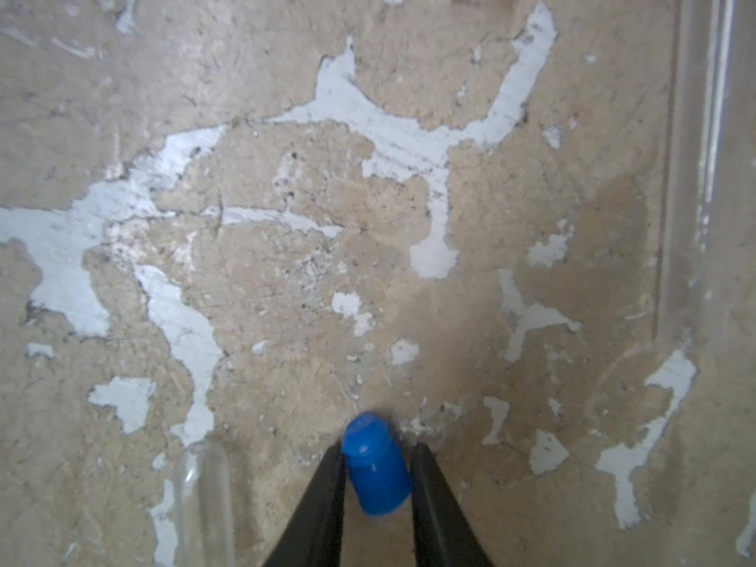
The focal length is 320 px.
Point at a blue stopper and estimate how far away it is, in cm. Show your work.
Position in the image: (380, 477)
Endpoints: (349, 473), (401, 454)
Span in pixels = sqrt((401 - 349)^2 + (473 - 454)^2) = 55 px
True span ≈ 1.5 cm
Depth = focal length * true span / span in pixels = 320 * 1.5 / 55 = 8.7 cm
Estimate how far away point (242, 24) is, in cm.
7.5
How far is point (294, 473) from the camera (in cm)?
9.6
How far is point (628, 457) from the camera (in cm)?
10.9
